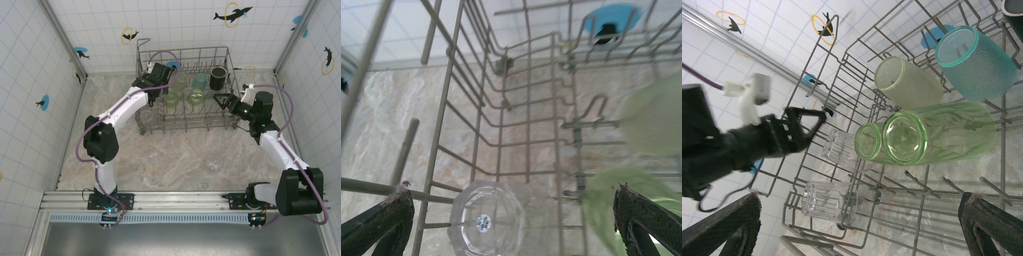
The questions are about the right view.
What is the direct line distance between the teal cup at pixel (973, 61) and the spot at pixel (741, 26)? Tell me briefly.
Somewhere around 746 mm.
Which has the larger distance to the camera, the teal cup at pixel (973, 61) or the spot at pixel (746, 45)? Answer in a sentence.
The spot at pixel (746, 45) is farther.
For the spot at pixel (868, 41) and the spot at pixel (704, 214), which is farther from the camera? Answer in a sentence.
My answer is the spot at pixel (704, 214).
